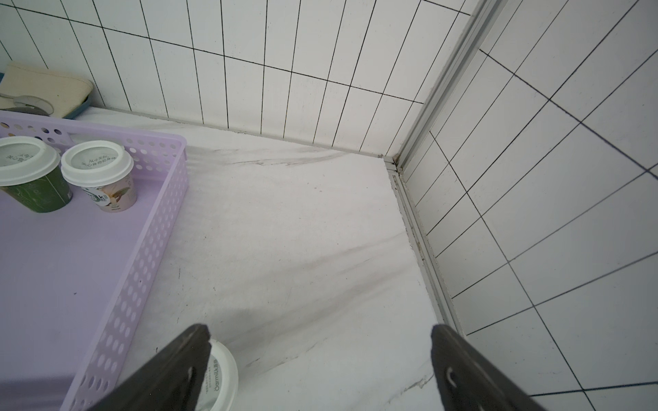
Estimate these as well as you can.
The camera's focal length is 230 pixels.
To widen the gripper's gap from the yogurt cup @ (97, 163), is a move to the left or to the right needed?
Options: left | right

right

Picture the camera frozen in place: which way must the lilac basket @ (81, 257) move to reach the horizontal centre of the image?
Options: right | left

right

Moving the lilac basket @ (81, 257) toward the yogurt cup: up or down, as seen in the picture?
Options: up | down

up

